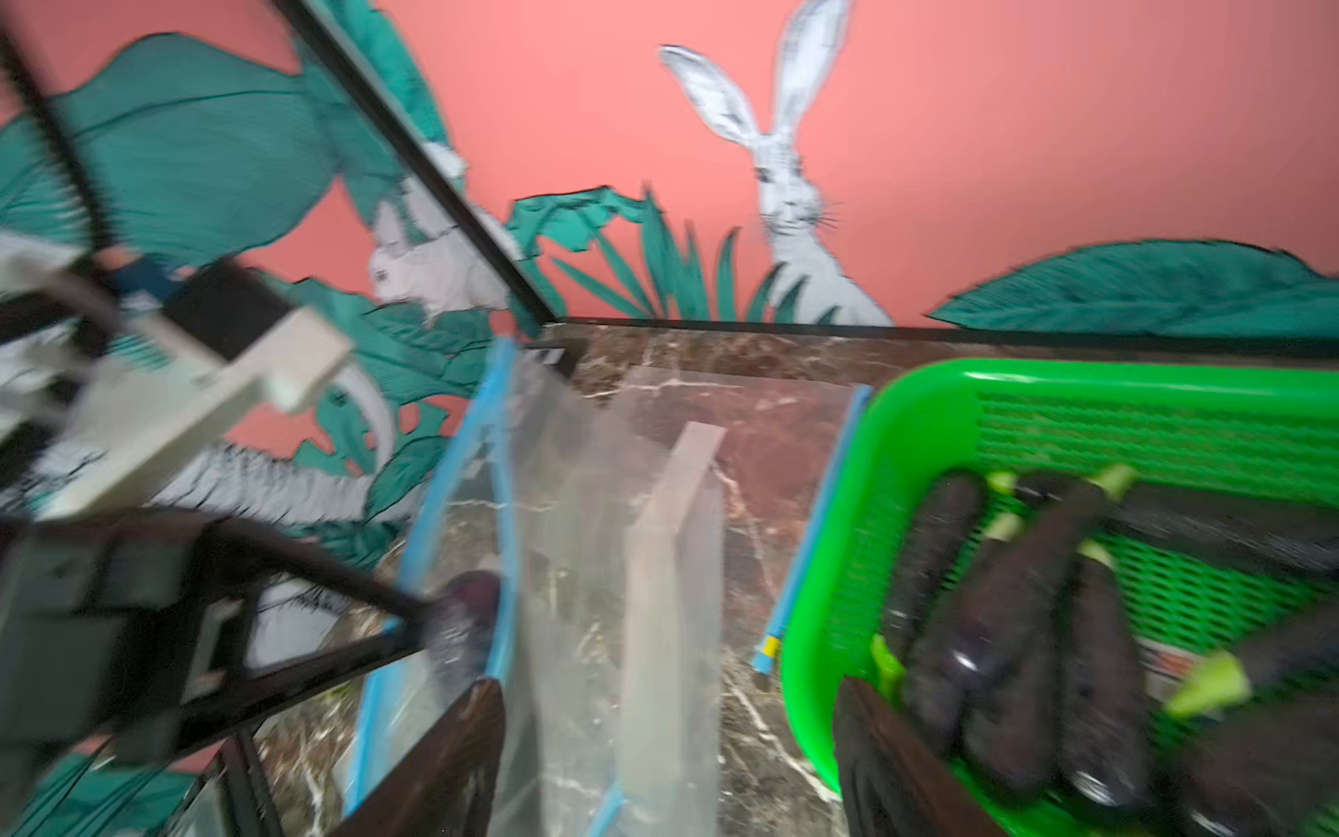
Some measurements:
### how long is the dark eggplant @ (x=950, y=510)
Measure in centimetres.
12.5

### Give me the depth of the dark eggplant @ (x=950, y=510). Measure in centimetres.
32.7

